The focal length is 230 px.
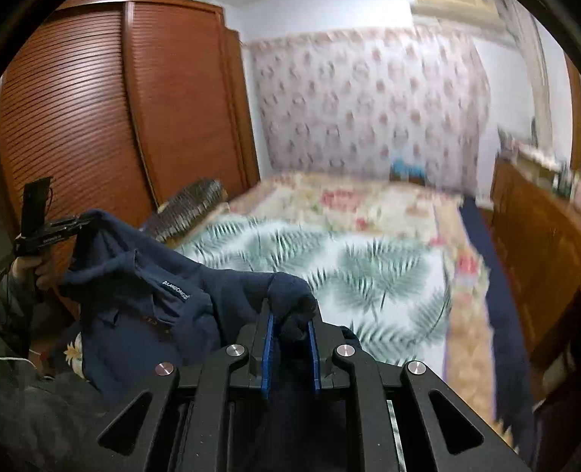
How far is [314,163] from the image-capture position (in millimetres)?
2269

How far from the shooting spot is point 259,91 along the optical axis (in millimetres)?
2094

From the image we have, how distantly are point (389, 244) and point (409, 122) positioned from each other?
1813mm

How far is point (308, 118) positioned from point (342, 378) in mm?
2320

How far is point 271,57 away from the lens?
1844 mm

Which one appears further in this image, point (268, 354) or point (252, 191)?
point (252, 191)

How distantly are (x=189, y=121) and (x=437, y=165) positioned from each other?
1941 mm

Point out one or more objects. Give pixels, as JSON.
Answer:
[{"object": "navy garment", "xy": [140, 291]}, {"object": "small white neck label", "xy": [176, 288]}]

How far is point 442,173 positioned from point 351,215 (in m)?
1.263

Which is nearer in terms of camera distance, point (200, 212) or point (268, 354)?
point (268, 354)

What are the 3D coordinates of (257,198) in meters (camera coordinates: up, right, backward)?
(0.233, -0.208, -1.463)

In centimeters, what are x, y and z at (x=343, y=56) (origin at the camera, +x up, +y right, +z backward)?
(160.9, 46.5, -161.7)

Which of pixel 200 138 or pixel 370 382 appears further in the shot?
pixel 200 138

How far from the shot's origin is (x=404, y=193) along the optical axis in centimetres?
136.9

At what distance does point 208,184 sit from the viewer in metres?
0.590

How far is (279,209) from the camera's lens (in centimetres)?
131.7

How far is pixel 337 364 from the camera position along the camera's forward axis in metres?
0.078

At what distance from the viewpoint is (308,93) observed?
6.340 ft
